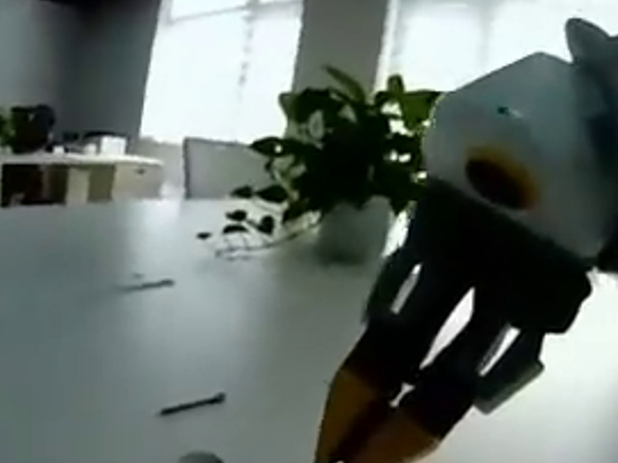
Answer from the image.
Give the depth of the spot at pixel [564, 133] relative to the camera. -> 12.8 centimeters
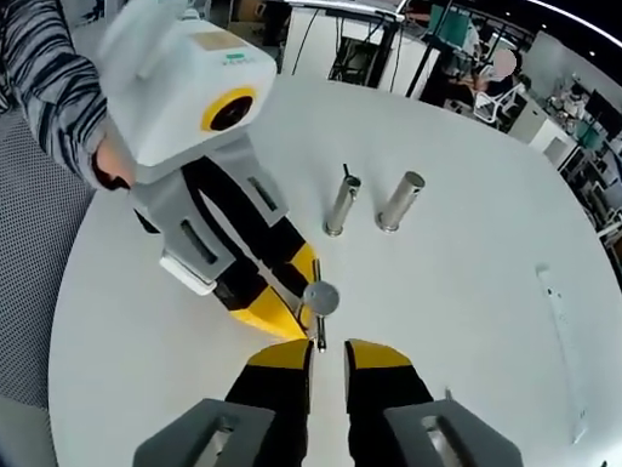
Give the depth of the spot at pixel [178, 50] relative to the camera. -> 6.6 centimeters
